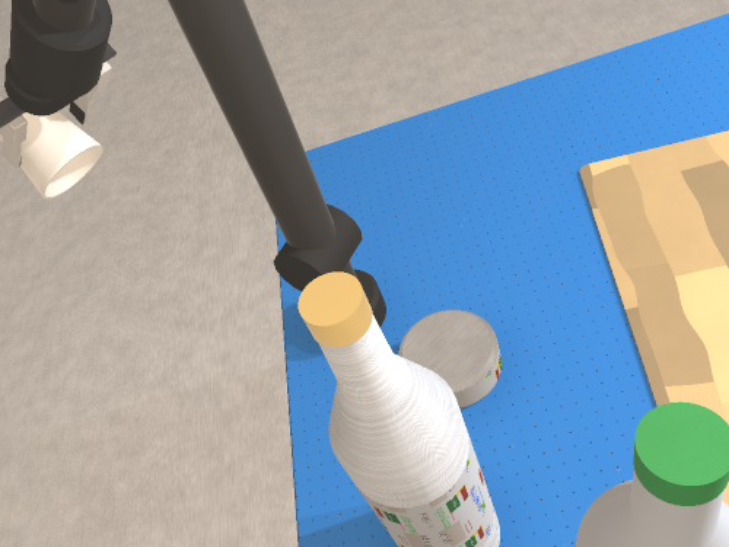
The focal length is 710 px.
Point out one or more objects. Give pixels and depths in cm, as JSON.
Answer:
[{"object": "cup", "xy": [54, 152], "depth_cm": 68.1}, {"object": "can", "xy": [457, 352], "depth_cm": 59.5}]

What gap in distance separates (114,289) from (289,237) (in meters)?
1.795

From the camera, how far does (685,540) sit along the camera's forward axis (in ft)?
0.844

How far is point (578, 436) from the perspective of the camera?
556 millimetres

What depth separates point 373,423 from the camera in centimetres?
35.6

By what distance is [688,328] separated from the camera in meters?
0.588

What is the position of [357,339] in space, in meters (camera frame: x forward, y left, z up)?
(0.315, 0.003, -0.030)

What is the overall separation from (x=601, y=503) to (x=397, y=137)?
1.953 feet

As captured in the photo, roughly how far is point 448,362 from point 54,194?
0.445 m

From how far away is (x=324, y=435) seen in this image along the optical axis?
2.029ft

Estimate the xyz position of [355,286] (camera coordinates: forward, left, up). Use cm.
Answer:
(31.3, 0.4, -0.6)

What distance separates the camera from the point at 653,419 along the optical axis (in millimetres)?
239

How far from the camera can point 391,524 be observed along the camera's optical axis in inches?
17.01

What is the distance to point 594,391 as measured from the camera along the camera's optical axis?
57.7 cm

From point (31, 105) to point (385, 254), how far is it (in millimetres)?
354
